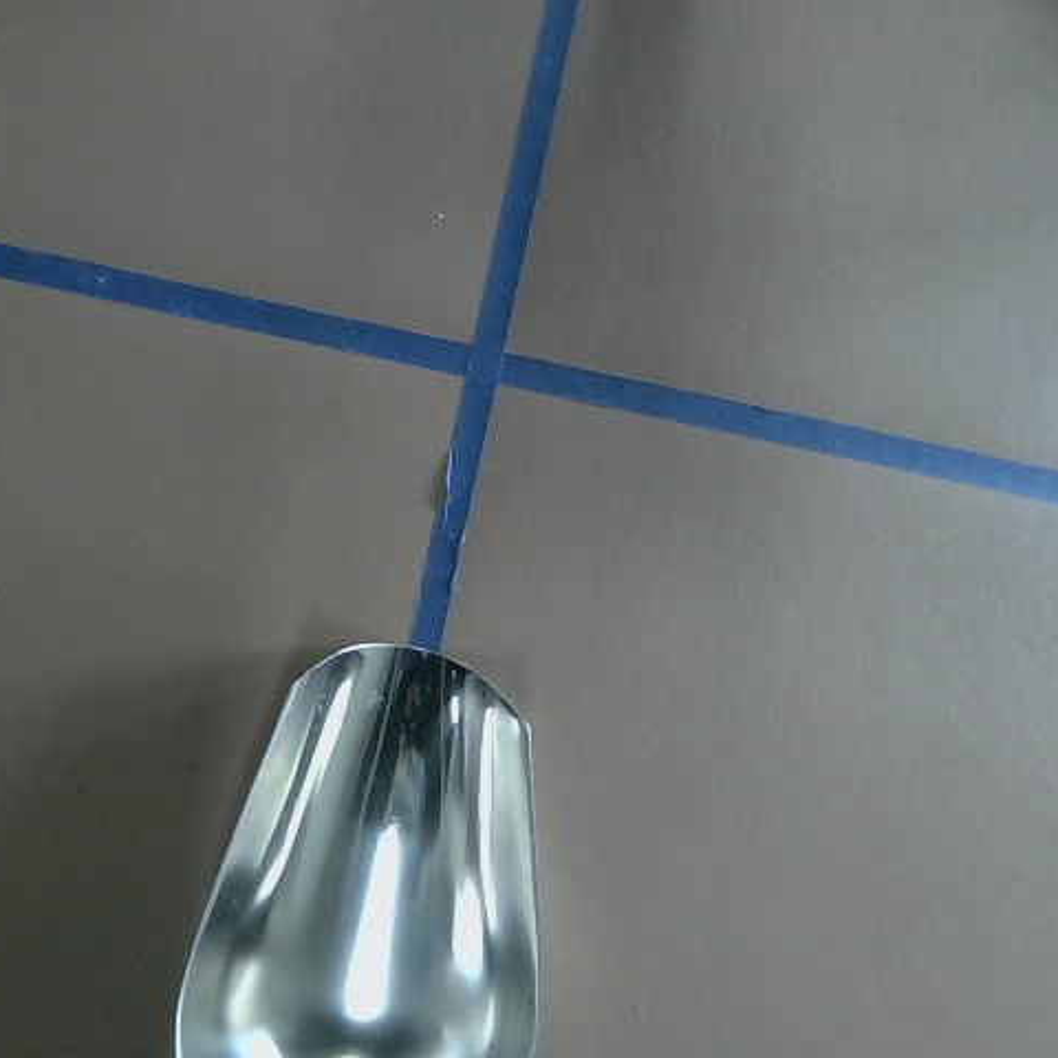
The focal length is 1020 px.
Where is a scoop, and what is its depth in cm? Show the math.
Pixel: (366, 931)
Opposite edges: (228, 850), (534, 850)
Apparent span = 534 - 228 = 306 px
True span ≈ 9.0 cm
Depth = focal length × true span / apparent span = 1020 × 9.0 / 306 = 30.0 cm
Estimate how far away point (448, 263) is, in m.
0.311
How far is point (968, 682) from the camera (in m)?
0.319
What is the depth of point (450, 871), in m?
0.291
